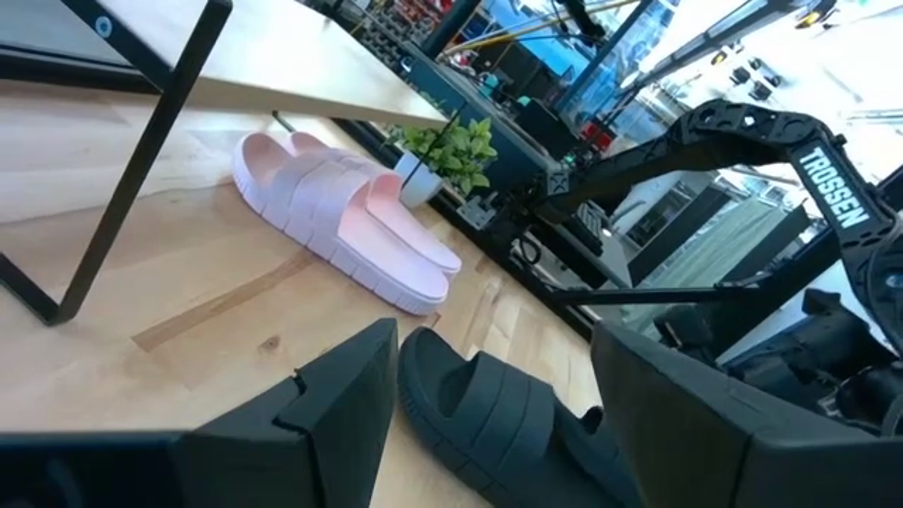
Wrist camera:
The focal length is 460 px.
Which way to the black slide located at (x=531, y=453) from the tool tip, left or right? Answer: Right
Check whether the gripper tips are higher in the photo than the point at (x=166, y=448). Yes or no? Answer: Yes
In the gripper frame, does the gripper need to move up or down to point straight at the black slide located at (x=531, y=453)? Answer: Down
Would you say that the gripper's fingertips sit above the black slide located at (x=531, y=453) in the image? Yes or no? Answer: Yes
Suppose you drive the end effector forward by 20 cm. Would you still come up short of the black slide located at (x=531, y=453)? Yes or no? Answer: No
